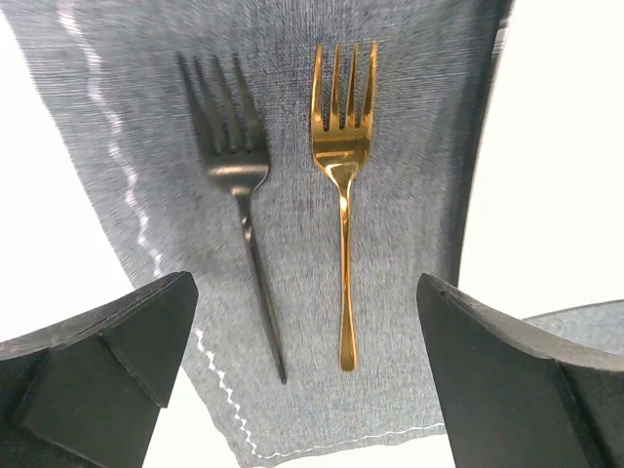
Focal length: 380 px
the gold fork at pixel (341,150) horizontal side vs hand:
Right
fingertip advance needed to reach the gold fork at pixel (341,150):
4 centimeters
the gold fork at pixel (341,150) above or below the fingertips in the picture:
Above
